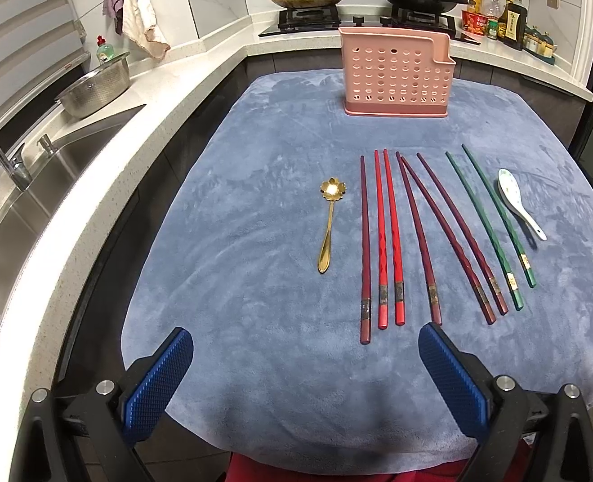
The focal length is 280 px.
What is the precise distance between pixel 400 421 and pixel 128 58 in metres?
1.175

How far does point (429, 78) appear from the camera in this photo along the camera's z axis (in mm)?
345

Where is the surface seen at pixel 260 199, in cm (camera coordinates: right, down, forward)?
(-4.3, -5.0, 33.0)

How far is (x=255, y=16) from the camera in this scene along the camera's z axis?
100.3cm

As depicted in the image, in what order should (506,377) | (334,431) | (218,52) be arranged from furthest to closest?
1. (218,52)
2. (334,431)
3. (506,377)

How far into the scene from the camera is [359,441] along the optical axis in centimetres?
16.8

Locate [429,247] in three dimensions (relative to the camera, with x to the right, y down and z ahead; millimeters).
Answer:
(135, 6, 258)

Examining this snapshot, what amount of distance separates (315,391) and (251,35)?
105.6 cm

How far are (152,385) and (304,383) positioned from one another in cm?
15.7

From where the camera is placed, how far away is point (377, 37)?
30.3 centimetres

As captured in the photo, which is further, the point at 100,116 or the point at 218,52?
the point at 218,52

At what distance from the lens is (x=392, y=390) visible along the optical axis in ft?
0.615

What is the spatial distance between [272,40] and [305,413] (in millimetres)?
886

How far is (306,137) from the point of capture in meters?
0.397

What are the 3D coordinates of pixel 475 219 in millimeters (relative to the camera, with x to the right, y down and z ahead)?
(206, -26, 270)

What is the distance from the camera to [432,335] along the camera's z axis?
0.310ft

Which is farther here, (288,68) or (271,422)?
(288,68)

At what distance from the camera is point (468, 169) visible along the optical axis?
317 mm

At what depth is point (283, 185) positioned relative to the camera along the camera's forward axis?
0.339 metres

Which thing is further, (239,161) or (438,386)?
(239,161)

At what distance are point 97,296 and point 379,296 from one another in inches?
12.83

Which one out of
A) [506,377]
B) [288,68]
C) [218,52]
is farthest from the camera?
[288,68]

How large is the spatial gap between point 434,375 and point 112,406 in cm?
11.2
